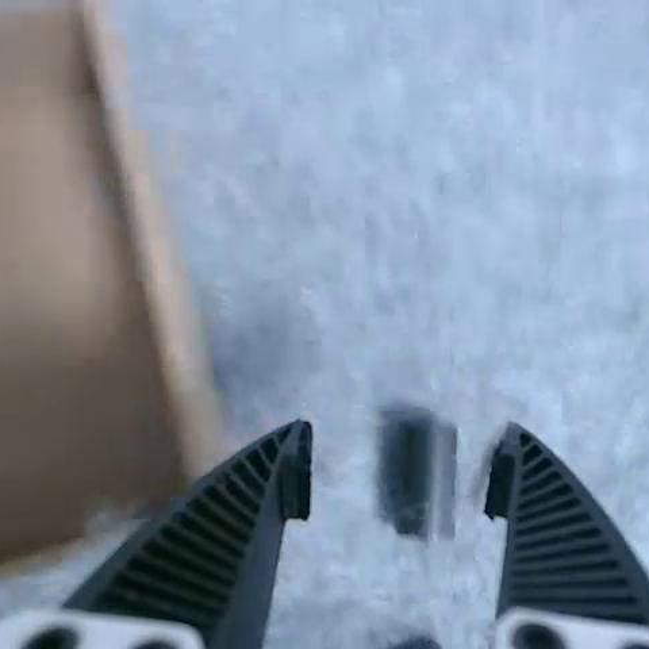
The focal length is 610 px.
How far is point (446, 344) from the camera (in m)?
0.209
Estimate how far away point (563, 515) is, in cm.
9.8
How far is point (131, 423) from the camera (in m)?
0.193
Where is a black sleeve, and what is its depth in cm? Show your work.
Location: (417, 465)
Edge pixels: (414, 537), (419, 407)
Apparent size = √((419 - 414)² + (537 - 407)²) = 130 px
Physical size ≈ 4.1 cm
Depth = focal length · physical size / apparent size = 610 · 4.1 / 130 = 19.2 cm
